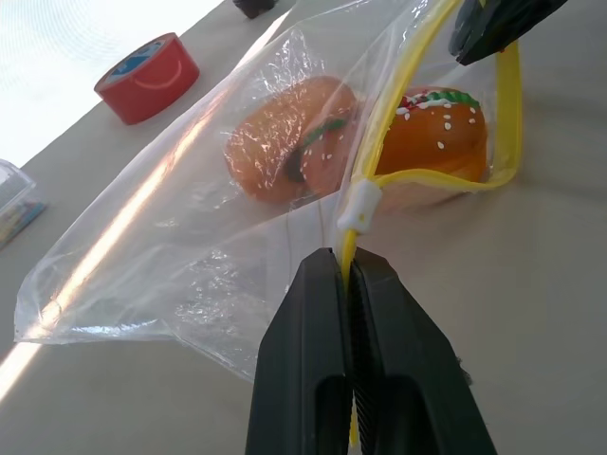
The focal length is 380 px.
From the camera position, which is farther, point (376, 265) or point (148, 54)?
point (148, 54)

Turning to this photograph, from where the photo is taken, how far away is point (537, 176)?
144 millimetres

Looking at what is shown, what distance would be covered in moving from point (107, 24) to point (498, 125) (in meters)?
0.80

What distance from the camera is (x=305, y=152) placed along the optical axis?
0.18m

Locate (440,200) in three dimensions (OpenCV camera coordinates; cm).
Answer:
(5.8, -1.3, 15.9)

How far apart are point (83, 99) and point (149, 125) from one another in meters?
0.45

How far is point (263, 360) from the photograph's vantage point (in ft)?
0.21

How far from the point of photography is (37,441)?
16.5 cm

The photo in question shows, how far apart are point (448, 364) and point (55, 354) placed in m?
0.21

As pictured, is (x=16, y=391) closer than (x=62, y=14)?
Yes

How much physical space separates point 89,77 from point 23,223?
48.9 cm

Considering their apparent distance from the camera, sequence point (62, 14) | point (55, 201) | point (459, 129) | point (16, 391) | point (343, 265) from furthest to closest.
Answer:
point (62, 14), point (55, 201), point (16, 391), point (459, 129), point (343, 265)

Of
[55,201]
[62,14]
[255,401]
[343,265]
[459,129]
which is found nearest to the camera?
[255,401]

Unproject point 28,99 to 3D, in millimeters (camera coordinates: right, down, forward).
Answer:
(-496, -238, 667)

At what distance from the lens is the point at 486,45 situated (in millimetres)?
143

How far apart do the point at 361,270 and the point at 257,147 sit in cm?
13.5

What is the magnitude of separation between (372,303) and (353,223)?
0.02 meters

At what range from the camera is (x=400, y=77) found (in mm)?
102

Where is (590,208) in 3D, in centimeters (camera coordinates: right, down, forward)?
(9.7, -0.8, 12.5)

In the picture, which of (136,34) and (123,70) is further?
(136,34)

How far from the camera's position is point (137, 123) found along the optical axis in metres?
0.41

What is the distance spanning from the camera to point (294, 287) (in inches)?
2.99

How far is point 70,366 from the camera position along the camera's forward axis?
0.19 meters
